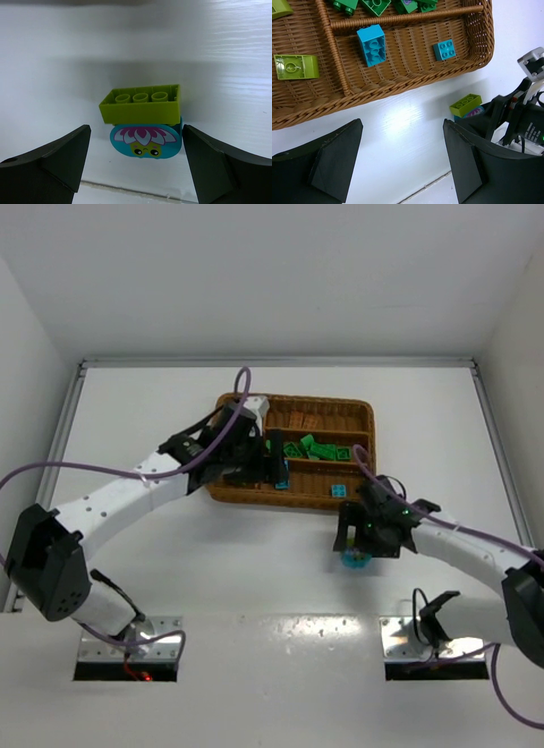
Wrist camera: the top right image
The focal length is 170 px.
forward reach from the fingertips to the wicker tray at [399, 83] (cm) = 10.4
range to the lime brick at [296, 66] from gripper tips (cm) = 17.5
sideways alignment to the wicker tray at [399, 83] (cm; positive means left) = +0.7
